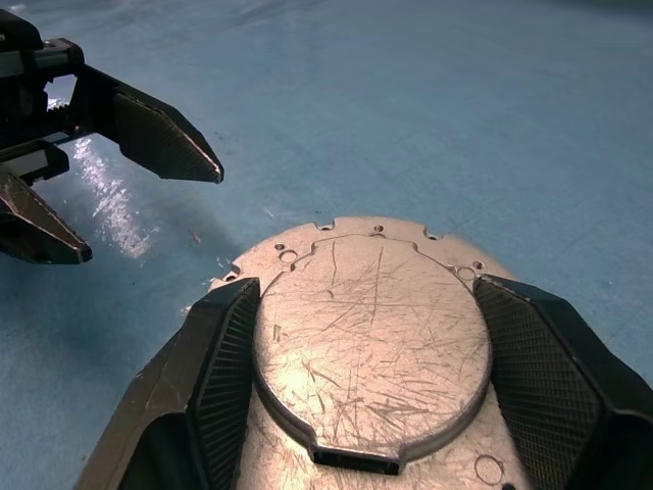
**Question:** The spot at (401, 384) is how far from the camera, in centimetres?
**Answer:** 8.4 cm

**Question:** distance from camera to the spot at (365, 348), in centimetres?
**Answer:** 9.1 cm

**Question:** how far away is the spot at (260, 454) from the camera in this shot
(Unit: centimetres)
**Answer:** 8.0 cm

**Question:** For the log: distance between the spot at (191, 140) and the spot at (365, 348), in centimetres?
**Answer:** 9.8 cm

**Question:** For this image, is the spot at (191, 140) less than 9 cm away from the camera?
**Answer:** no

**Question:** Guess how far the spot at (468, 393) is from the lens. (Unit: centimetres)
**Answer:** 8.3 cm

